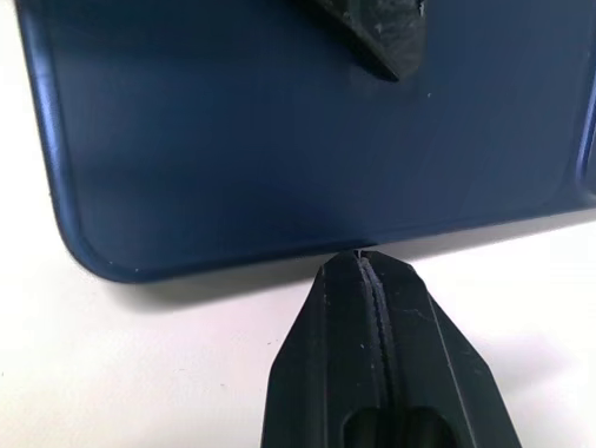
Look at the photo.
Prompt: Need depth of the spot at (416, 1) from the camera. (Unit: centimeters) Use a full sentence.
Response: By my estimate, the spot at (416, 1) is 8.7 cm from the camera.

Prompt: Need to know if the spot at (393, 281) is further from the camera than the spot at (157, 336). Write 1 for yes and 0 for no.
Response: 0

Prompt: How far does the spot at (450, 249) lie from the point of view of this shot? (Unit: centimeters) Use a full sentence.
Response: From the lens, the spot at (450, 249) is about 13.7 cm away.

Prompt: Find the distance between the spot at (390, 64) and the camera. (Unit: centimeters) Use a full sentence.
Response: Relative to the camera, the spot at (390, 64) sits at a depth of 8.9 cm.

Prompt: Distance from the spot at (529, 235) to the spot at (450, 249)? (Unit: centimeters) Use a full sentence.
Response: Between the spot at (450, 249) and the spot at (529, 235), the distance is 3.3 cm.

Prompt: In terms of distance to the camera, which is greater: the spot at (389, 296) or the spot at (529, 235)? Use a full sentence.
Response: In this photo, of the spot at (389, 296) and the spot at (529, 235), the more distant one is the spot at (529, 235).

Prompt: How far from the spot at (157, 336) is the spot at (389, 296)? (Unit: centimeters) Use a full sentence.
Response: The distance of the spot at (389, 296) from the spot at (157, 336) is about 5.8 cm.

